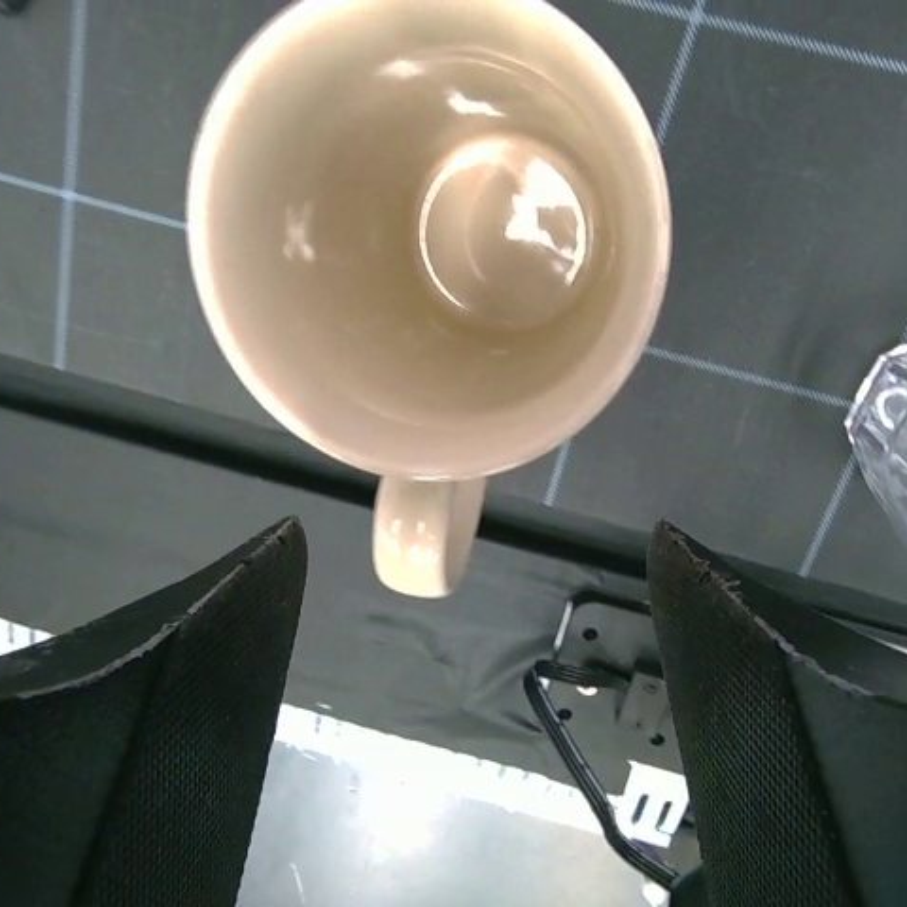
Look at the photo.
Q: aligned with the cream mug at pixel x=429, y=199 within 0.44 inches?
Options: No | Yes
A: No
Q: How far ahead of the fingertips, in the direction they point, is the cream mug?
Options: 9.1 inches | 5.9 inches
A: 5.9 inches
